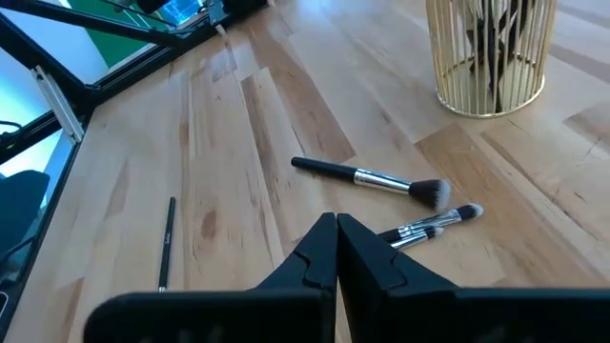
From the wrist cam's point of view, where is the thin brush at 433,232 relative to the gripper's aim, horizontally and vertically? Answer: Shift 6.9 cm right and 5.2 cm down.
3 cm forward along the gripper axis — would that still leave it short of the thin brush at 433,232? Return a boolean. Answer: true
